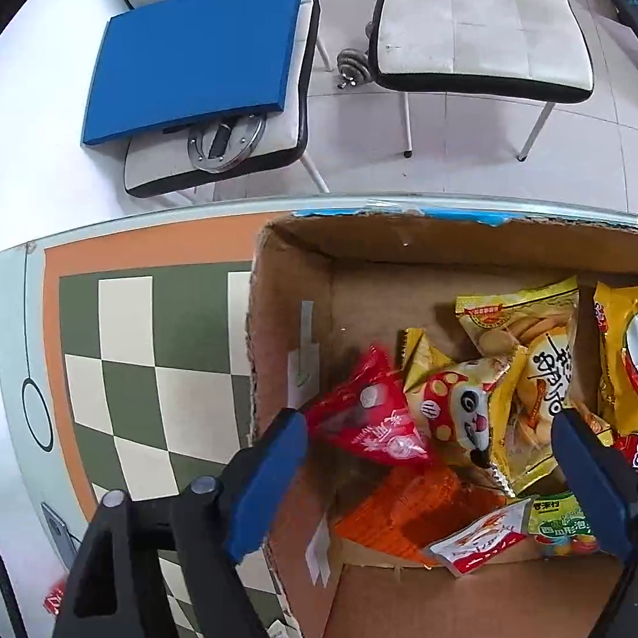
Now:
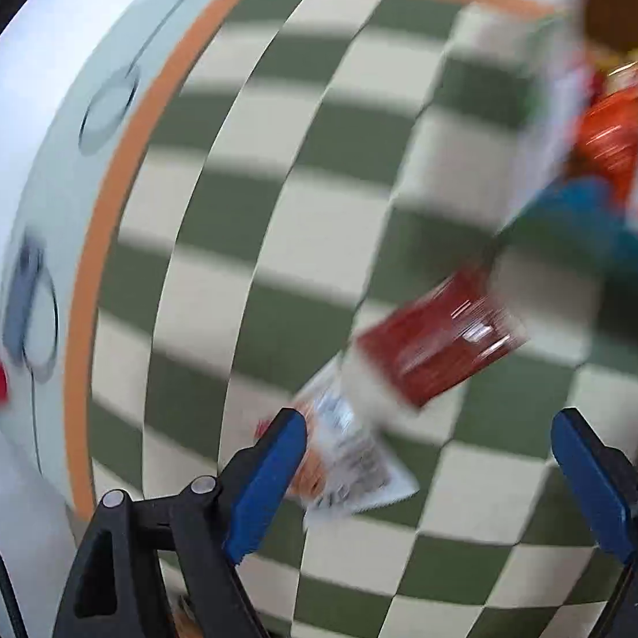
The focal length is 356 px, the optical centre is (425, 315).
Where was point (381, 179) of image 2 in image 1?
hidden
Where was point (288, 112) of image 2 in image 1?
[151, 464]
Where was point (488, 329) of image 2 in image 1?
hidden
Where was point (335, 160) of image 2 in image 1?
hidden
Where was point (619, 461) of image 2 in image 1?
on the gripper
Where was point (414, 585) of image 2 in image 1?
out of view
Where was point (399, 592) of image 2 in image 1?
out of view
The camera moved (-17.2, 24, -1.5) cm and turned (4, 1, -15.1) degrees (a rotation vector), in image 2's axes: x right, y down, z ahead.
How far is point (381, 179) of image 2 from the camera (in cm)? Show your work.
Same point in image 1: hidden, so can't triangulate
Depth ≈ 23.2 cm
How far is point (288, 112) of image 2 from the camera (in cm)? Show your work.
Same point in image 1: (151, 464)
Lens distortion: too large to triangulate
Depth ≈ 23.0 cm
